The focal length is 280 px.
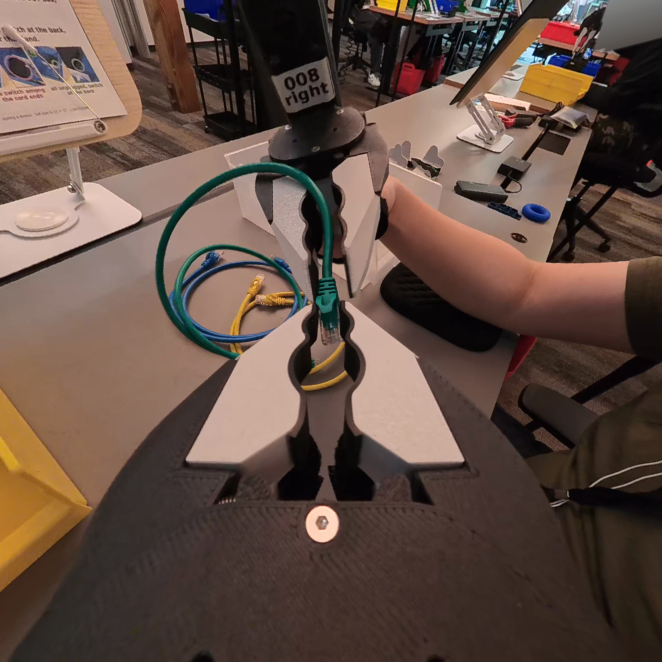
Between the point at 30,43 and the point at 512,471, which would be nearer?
the point at 512,471

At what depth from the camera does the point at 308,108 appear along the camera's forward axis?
210mm

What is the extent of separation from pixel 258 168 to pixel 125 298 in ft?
0.972

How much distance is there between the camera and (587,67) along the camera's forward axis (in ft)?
5.092

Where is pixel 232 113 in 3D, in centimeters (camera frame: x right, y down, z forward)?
(-81.0, -179.7, 229.3)

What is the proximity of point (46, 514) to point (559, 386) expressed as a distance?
1.624m

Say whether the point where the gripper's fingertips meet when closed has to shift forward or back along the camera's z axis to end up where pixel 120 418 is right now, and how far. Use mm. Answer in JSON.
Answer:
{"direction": "forward", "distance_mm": 124}

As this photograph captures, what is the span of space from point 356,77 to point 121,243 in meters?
5.080

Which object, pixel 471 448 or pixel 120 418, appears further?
pixel 120 418

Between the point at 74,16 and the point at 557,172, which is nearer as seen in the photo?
the point at 74,16

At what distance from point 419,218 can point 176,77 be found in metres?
3.158

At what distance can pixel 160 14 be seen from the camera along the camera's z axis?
2.052 meters

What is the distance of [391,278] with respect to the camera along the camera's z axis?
43.0 cm

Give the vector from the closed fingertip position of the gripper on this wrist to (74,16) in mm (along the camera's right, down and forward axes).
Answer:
(-290, -342, 162)

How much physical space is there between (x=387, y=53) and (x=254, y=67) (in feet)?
6.903

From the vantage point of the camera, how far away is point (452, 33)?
13.144 ft

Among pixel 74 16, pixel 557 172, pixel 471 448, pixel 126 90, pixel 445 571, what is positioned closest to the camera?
pixel 445 571

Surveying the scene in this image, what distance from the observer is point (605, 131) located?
1.449 m

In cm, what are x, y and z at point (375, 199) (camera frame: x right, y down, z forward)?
(2.7, -7.9, 16.7)

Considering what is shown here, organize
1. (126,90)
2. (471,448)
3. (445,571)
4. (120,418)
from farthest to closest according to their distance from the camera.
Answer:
(126,90) > (120,418) > (471,448) > (445,571)

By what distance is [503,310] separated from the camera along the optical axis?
364 mm

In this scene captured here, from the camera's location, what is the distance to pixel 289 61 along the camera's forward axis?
0.176 meters

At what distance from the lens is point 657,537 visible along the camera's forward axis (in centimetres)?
22.4

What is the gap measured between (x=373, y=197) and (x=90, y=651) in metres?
0.188

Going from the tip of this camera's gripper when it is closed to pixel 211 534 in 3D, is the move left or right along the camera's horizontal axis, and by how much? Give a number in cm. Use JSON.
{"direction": "left", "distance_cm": 2.1}

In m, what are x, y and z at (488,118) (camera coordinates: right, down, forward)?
(0.583, -0.790, 1.031)

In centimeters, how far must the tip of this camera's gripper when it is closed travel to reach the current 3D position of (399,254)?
22.4
